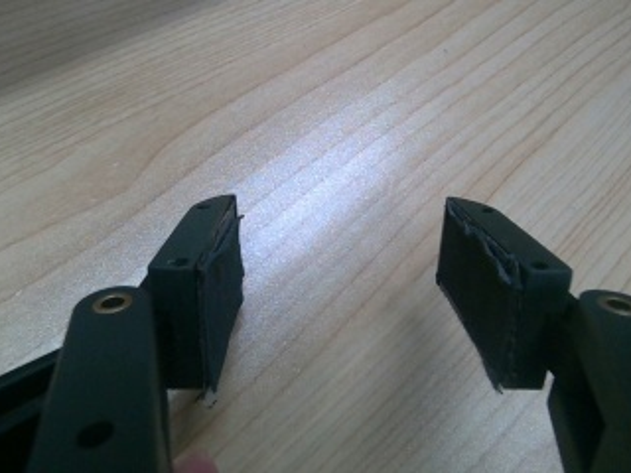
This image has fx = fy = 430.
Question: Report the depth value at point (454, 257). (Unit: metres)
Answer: 0.096 m

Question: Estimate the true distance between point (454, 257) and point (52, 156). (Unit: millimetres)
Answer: 107 mm

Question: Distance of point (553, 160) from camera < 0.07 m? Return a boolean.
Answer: false

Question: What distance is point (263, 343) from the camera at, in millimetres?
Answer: 106 mm

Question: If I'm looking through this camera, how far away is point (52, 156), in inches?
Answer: 4.5 in

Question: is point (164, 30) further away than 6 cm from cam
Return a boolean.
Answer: true

